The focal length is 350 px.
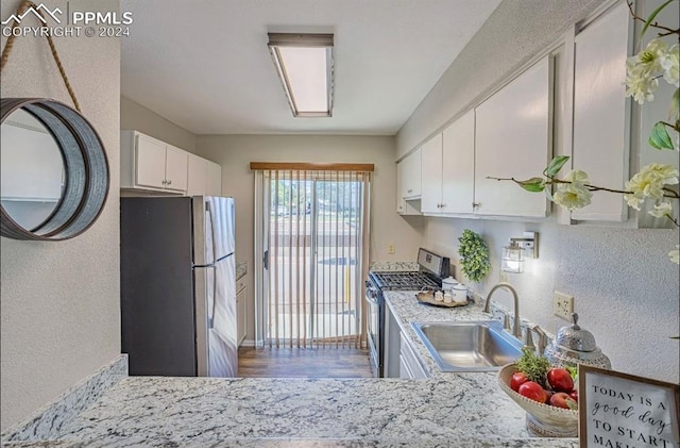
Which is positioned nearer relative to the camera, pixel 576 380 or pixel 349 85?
pixel 576 380

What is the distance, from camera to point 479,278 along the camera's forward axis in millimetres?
2361

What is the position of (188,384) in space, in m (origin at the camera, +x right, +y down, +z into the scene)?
(-0.50, 0.53, 1.17)

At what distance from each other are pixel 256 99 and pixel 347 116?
89cm

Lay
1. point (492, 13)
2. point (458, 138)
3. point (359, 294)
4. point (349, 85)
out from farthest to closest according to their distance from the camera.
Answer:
point (359, 294)
point (349, 85)
point (458, 138)
point (492, 13)

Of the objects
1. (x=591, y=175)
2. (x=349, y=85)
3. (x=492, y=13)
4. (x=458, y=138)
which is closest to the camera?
(x=591, y=175)

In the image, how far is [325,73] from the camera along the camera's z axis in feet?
7.00

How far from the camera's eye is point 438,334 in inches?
83.4

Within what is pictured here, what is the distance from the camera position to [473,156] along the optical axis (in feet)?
5.86

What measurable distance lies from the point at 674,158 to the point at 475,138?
3.50 ft

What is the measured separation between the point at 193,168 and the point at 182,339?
63.7 inches

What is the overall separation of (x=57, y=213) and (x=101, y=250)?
19 cm

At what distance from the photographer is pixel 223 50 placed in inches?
76.8

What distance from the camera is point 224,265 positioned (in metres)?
2.71

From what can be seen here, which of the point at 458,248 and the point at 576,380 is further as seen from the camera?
the point at 458,248

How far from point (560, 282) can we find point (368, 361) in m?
2.58

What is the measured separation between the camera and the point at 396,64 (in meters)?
2.15

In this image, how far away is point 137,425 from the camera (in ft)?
3.05

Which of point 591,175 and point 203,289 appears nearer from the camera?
point 591,175

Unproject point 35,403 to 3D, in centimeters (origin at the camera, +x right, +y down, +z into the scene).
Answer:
(-71, 42, 82)

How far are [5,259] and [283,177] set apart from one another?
3.30 meters

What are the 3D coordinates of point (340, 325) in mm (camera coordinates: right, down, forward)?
(6, 1176, 4117)

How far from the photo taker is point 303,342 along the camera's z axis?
4102 mm
